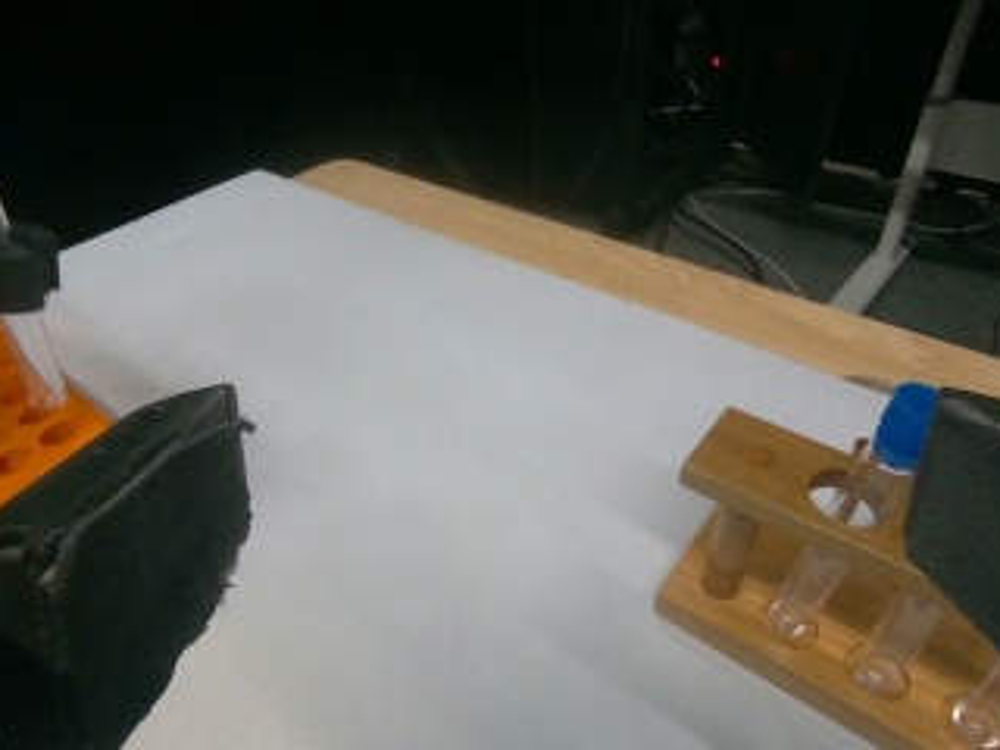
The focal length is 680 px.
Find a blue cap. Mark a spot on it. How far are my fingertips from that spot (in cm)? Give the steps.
Where the fingertips would meet: at (559, 413), depth ≈ 11.2 cm
Blue cap: at (907, 414), depth ≈ 17.0 cm
Forward = object depth − fingertip depth = 17.0 − 11.2 = 5.8 cm
Right of the fingertips ≈ 9.2 cm
Down from the fingertips ≈ 0.4 cm
Total distance = √(forward² + right² + down²) = √(5.8² + 9.2² + 0.4²) = 10.9 cm
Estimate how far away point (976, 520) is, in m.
0.075
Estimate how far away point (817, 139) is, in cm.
153.4
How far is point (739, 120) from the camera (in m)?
2.040
